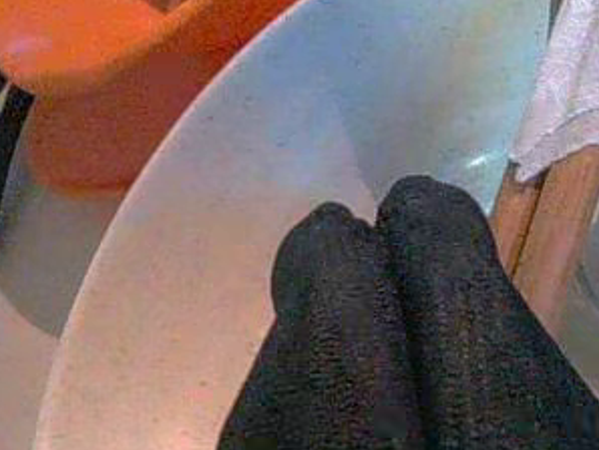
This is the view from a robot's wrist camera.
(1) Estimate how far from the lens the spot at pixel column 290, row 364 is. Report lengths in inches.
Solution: 2.7 in.
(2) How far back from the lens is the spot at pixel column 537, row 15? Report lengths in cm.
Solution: 13.1 cm.
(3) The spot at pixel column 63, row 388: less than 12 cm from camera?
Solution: No.
